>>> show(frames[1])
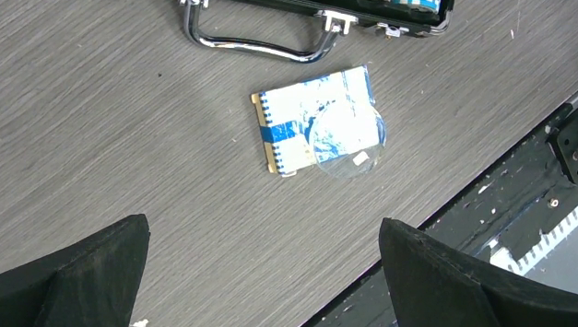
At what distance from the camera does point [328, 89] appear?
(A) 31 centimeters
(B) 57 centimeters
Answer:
(A) 31 centimeters
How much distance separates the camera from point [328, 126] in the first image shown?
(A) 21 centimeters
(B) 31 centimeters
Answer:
(B) 31 centimeters
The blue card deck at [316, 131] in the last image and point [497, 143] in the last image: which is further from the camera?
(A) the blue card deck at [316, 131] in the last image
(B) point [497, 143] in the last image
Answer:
(B) point [497, 143] in the last image
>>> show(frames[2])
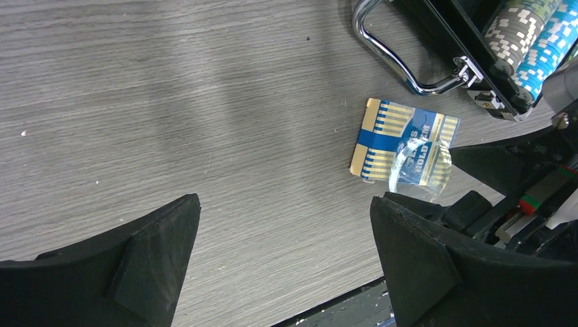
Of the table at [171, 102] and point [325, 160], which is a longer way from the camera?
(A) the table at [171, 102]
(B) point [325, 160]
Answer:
(B) point [325, 160]
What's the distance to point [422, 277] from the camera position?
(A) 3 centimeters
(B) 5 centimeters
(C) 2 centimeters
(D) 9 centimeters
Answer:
(D) 9 centimeters
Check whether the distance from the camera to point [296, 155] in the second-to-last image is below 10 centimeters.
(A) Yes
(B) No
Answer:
(B) No
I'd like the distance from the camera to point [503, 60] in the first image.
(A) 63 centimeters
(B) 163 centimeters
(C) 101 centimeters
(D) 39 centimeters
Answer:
(D) 39 centimeters
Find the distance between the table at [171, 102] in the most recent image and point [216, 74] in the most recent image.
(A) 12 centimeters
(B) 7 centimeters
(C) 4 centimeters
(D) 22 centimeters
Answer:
(C) 4 centimeters
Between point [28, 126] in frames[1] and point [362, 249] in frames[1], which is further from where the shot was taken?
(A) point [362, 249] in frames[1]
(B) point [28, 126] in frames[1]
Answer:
(A) point [362, 249] in frames[1]
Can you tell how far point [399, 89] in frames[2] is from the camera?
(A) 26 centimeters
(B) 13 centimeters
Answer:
(A) 26 centimeters
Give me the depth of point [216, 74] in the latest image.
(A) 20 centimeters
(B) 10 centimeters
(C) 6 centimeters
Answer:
(A) 20 centimeters
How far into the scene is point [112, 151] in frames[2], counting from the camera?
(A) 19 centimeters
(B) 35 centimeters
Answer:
(A) 19 centimeters
